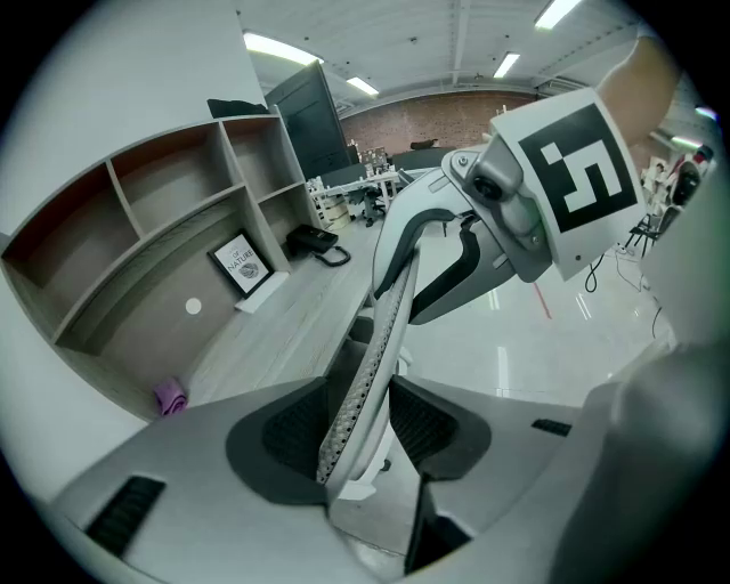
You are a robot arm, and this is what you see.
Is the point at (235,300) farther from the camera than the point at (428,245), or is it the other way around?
The point at (428,245).
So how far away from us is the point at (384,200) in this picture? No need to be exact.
2382 millimetres.
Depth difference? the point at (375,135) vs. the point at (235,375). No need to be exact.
3556 millimetres.
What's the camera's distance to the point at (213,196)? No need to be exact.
327 millimetres.
